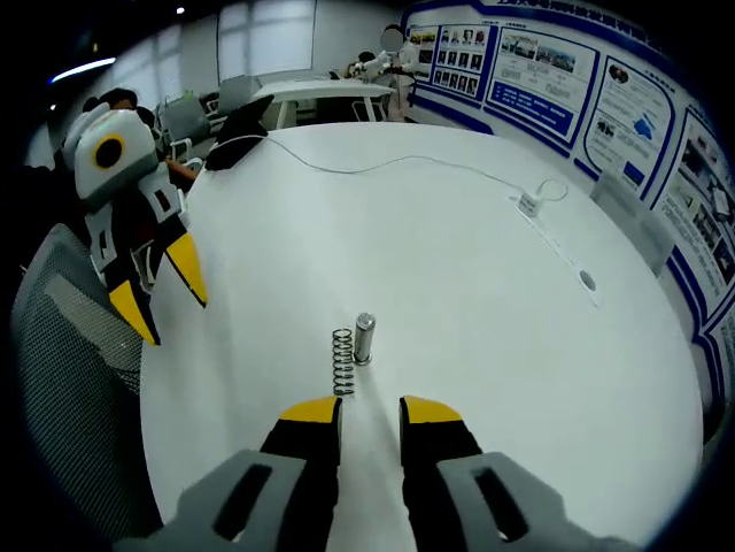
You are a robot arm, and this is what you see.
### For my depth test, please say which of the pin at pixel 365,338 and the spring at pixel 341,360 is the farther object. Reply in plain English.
Comparing the spring at pixel 341,360 and the pin at pixel 365,338, the more distant object is the spring.

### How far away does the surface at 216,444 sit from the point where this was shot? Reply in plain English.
Relative to the camera, the surface at 216,444 sits at a depth of 124mm.

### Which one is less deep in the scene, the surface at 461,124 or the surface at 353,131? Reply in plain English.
Of the surface at 461,124 and the surface at 353,131, nearest the camera position is the surface at 353,131.

